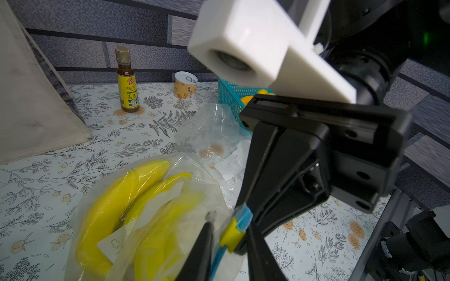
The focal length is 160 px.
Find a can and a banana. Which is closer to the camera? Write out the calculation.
Can: pixel (185, 87), depth ≈ 51.3 cm
Banana: pixel (100, 219), depth ≈ 18.9 cm
Depths: 18.9 < 51.3
Closer: banana
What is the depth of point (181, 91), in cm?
52.3
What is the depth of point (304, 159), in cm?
9.0
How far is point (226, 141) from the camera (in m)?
0.476
